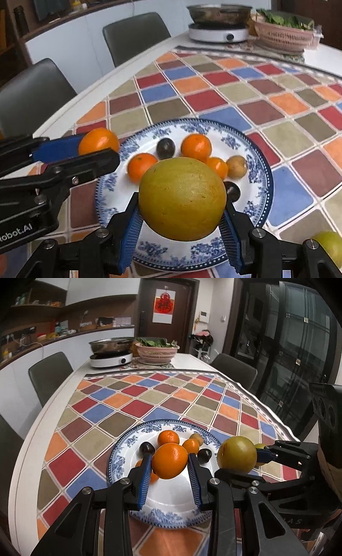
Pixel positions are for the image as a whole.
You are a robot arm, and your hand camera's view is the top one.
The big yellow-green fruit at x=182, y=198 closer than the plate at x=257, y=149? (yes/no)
yes
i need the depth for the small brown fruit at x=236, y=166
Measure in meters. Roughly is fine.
About 0.21m.
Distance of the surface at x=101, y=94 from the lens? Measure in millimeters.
About 450mm.
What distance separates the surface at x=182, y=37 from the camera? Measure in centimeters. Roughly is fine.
Roughly 78cm from the viewpoint.
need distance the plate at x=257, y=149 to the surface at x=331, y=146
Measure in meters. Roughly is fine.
Somewhere around 0.15m.
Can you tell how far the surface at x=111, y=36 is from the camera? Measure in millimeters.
It's 722mm away.
